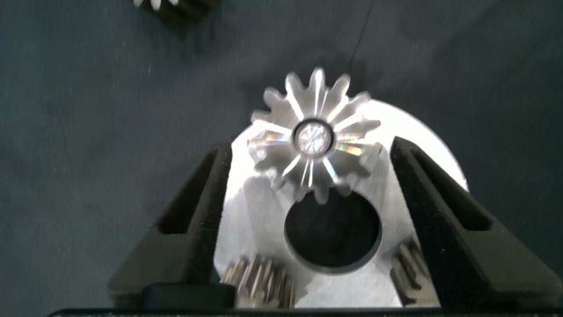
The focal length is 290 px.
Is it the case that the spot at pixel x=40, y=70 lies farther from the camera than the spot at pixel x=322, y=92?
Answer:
Yes.
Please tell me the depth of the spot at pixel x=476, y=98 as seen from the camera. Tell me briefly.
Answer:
From where the picture was taken, the spot at pixel x=476, y=98 is about 0.132 m away.
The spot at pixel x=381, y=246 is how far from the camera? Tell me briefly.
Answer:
The estimated depth of the spot at pixel x=381, y=246 from the camera is 0.141 m.
